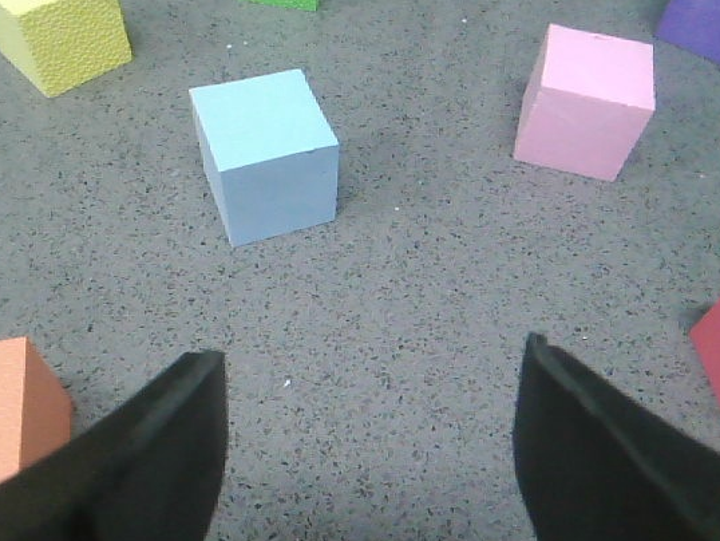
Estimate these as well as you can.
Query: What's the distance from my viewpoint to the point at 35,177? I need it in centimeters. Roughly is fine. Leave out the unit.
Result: 37
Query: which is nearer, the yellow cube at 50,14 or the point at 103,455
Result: point at 103,455
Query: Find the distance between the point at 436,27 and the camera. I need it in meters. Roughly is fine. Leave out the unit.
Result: 0.48
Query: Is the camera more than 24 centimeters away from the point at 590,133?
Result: Yep
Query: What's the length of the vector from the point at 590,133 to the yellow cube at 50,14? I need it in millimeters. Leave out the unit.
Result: 314
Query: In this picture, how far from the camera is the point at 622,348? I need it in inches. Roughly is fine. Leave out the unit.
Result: 13
